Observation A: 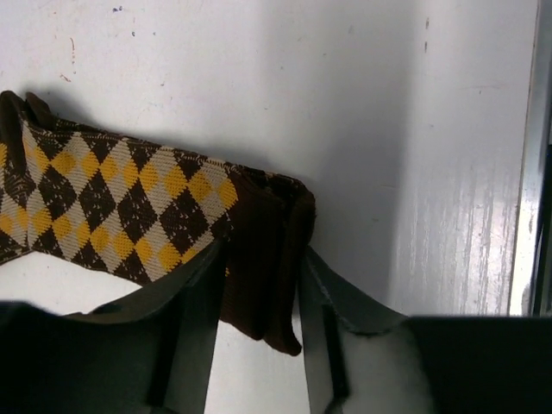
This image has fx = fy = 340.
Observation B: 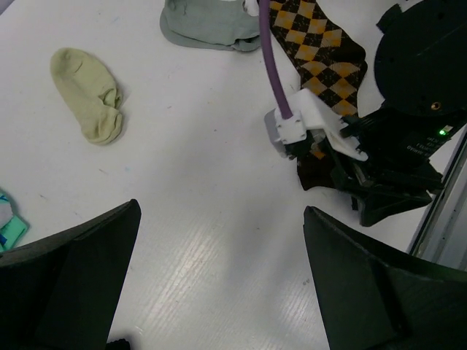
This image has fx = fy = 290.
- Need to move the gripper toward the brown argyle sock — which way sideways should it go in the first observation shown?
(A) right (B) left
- (B)
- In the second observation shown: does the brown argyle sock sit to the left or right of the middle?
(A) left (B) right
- (B)
